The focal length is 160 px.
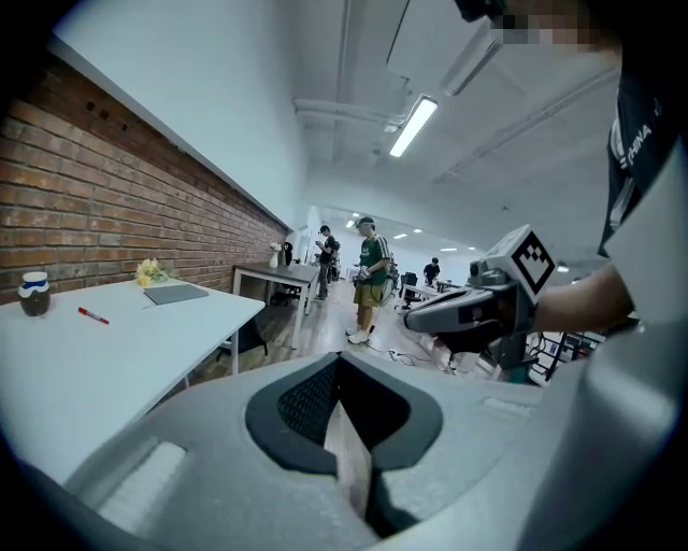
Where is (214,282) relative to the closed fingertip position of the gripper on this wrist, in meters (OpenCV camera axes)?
(-1.079, 0.033, 1.095)

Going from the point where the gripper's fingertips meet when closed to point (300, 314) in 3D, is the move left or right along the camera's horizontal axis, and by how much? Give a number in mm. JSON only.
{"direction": "left", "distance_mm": 398}

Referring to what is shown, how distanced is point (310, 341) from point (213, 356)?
1.063m

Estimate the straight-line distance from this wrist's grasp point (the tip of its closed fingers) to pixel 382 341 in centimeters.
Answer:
241.9

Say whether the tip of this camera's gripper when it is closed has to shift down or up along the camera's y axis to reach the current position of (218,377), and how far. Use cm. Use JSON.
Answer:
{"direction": "down", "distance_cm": 72.7}

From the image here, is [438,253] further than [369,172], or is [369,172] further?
[438,253]

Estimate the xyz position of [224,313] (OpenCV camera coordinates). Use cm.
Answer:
(-37.4, 13.5, 45.9)

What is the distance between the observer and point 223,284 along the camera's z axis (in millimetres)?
1337

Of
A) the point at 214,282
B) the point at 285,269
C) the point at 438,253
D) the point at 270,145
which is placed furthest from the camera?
the point at 438,253

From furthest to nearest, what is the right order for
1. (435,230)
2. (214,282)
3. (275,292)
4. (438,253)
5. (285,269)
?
(438,253), (435,230), (275,292), (285,269), (214,282)

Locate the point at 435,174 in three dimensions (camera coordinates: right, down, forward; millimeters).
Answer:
(2208, -2221, 3044)

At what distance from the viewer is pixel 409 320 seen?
0.183 metres

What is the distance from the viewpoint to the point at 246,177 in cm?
113.7

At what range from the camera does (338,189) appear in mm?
3271

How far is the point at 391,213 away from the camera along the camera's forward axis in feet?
11.136

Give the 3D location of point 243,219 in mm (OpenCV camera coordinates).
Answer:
(-973, -549, 1484)

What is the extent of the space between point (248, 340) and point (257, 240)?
1.213 meters

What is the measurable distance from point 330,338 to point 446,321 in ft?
6.827

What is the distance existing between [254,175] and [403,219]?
3.123m

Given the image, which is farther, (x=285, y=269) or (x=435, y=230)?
(x=435, y=230)

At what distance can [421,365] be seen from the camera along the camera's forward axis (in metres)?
1.682

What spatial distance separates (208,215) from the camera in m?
0.969

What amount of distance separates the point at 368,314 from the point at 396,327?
1.207 m

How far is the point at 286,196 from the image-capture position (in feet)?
7.479

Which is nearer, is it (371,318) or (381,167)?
(371,318)

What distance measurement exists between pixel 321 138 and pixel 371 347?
347.5cm

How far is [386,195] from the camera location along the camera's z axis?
10.887 ft
